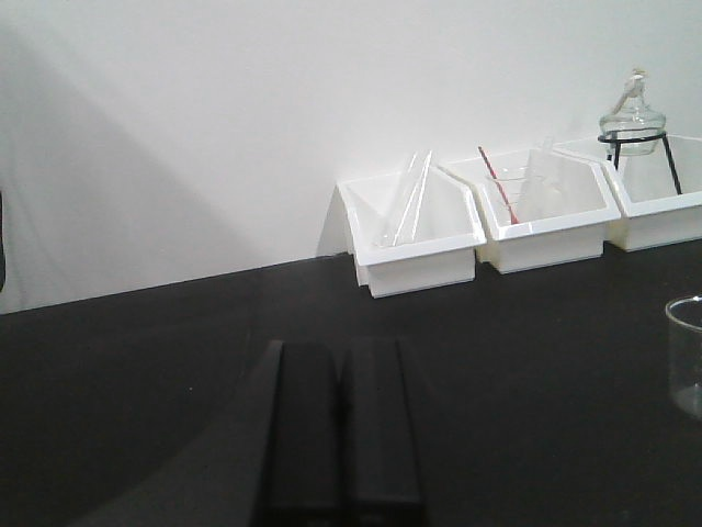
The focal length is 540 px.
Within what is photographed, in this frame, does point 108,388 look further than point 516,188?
No

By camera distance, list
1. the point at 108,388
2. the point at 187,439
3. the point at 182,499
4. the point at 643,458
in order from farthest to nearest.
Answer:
the point at 108,388, the point at 187,439, the point at 643,458, the point at 182,499

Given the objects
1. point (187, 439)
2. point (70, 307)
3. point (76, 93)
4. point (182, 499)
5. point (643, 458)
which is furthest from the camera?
point (70, 307)

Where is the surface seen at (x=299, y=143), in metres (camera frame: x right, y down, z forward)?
(-0.058, -0.144, 0.811)

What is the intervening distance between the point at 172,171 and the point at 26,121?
20.6cm

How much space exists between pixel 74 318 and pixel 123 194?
0.190 meters

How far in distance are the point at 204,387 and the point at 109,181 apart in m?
0.409

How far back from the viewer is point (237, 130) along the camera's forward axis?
796 millimetres

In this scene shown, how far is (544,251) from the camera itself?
66.4 centimetres

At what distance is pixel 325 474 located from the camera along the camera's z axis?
7.7cm

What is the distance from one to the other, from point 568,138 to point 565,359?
0.487 m

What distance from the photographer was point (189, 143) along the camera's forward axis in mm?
795

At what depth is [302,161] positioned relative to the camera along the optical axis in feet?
2.686

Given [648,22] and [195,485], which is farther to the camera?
[648,22]

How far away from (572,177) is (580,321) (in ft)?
0.815

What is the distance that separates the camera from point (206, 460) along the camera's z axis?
76 mm

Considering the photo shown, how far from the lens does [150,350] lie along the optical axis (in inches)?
24.86

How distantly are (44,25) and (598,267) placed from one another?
776 millimetres

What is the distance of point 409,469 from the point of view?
7.6cm

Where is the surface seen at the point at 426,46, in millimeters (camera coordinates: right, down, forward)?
(127, -281, 794)

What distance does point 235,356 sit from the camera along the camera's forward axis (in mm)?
582

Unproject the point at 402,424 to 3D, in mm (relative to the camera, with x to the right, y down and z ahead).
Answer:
(10, 29, 86)

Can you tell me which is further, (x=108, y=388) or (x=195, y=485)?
(x=108, y=388)
